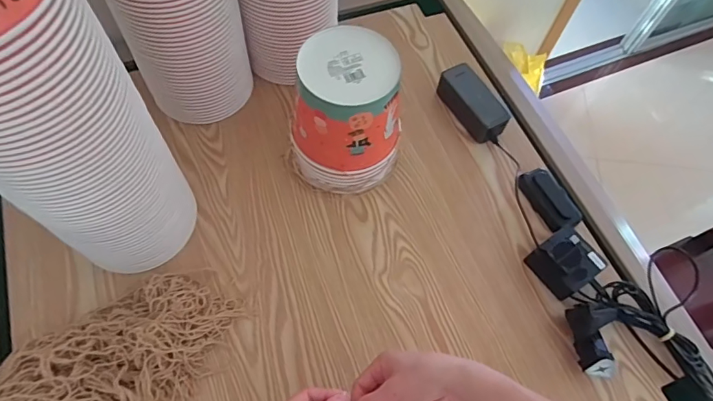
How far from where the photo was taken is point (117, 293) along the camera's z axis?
0.614m

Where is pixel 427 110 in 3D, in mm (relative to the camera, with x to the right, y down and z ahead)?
(122, -154, 787)

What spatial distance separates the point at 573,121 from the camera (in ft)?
6.423

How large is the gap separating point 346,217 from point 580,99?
1648 millimetres

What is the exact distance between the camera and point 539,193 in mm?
701

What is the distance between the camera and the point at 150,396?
52.7 cm

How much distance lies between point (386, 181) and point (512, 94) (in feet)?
0.980

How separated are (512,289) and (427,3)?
24.72 inches

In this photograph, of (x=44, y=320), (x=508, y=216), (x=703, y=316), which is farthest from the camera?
(x=703, y=316)

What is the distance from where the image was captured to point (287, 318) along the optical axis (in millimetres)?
617

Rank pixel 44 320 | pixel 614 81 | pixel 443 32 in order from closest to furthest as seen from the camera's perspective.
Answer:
1. pixel 44 320
2. pixel 443 32
3. pixel 614 81

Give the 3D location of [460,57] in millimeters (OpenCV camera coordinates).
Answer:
(188, -260, 834)

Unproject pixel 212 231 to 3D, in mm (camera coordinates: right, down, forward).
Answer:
(-208, 45, 665)

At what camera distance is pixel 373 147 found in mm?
623

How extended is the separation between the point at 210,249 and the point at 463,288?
1.190 ft

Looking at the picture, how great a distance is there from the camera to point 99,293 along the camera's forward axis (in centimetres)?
61.6

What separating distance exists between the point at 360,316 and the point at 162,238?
280 mm

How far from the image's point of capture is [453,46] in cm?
84.6

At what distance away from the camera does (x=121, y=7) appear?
582 millimetres

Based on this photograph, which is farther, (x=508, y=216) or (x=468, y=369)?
(x=508, y=216)

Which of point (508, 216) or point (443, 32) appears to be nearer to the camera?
point (508, 216)

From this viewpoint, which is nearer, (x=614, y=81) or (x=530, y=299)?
(x=530, y=299)

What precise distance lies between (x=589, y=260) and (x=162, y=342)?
55.9 centimetres
